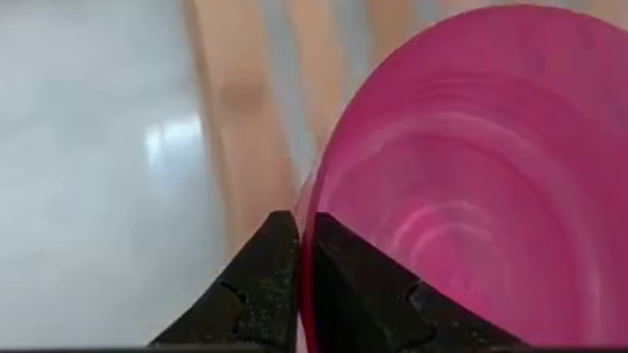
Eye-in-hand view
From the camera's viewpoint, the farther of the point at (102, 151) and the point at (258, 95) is the point at (102, 151).
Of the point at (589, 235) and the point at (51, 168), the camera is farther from the point at (51, 168).
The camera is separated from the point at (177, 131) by 338 millimeters.
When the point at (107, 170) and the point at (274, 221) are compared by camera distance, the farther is the point at (107, 170).
